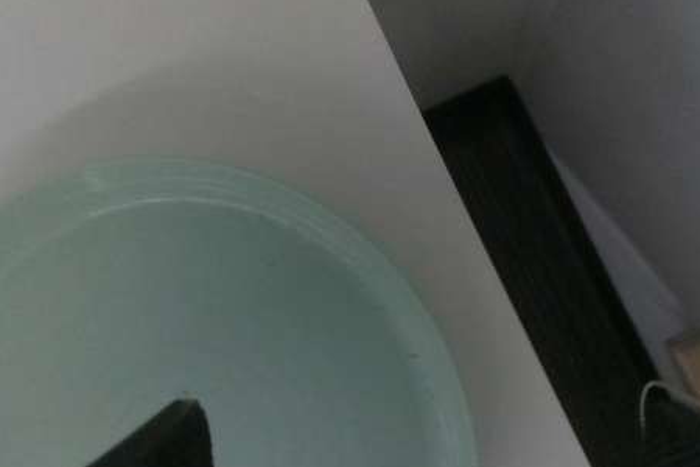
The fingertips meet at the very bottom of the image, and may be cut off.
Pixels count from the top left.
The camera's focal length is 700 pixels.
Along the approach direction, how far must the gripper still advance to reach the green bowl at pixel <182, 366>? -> 9.6 centimeters
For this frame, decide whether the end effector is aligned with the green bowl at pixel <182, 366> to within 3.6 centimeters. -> no
